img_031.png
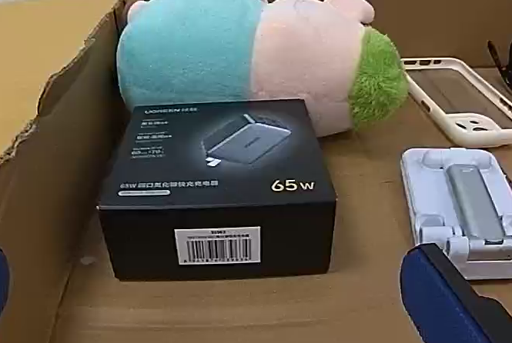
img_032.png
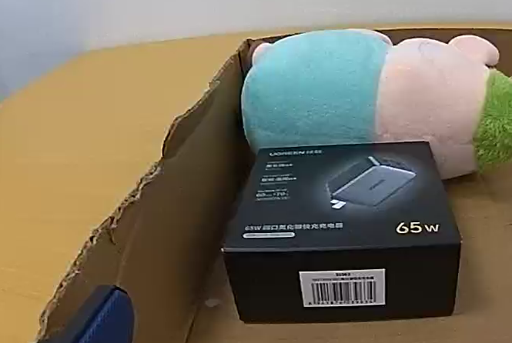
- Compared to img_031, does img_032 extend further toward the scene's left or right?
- left
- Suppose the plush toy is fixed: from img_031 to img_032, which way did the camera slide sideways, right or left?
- left
